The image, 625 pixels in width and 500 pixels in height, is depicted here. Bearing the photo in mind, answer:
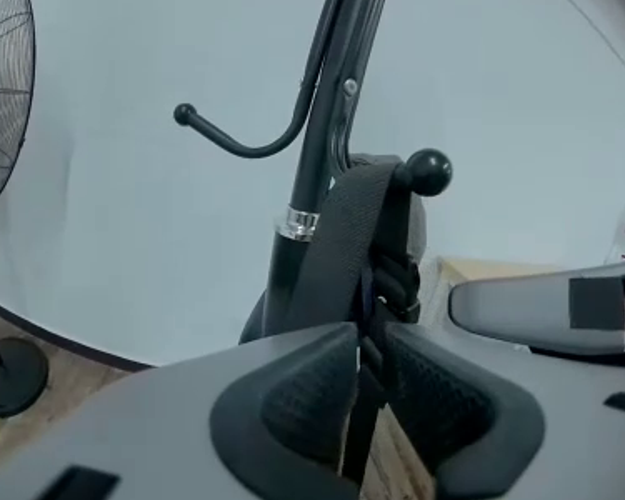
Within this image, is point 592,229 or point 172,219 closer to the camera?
point 172,219

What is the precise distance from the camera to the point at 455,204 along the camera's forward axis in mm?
861

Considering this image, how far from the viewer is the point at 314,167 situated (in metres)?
0.23

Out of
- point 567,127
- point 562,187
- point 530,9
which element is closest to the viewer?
point 530,9

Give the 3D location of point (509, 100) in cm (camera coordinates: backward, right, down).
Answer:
(-69.8, 77.9, -59.6)

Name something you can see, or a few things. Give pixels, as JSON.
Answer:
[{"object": "backpack strap", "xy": [365, 239]}]

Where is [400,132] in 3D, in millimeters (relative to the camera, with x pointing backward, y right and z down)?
(-738, 284, -391)

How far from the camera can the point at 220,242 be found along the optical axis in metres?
0.83

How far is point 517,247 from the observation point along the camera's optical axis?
987mm

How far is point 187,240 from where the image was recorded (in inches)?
32.10

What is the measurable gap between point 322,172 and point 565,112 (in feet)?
4.73

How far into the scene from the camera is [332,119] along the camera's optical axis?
205mm

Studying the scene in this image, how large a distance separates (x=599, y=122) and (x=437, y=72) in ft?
4.08

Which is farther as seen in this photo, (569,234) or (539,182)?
(569,234)

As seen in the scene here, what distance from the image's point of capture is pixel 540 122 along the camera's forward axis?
738mm

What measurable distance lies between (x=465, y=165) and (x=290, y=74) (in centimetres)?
71.0

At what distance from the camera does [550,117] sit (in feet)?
2.39

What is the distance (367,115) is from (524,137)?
29.19 inches
